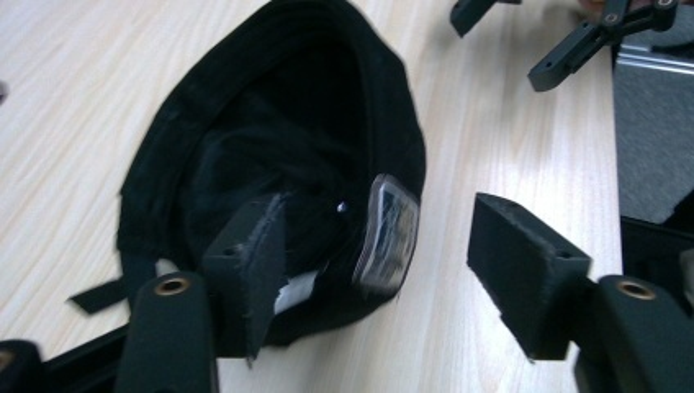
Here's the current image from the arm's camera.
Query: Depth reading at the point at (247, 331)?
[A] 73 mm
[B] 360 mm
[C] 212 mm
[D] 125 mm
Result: [A]
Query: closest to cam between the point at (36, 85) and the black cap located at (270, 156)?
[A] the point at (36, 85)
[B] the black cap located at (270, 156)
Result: [B]
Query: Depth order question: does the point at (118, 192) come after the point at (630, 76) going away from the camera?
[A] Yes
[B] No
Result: [B]
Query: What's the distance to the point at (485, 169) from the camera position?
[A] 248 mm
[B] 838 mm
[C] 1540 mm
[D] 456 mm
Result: [A]
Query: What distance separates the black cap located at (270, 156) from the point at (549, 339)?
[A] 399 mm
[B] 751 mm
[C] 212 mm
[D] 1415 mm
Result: [C]
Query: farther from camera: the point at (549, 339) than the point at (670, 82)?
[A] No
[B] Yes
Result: [A]
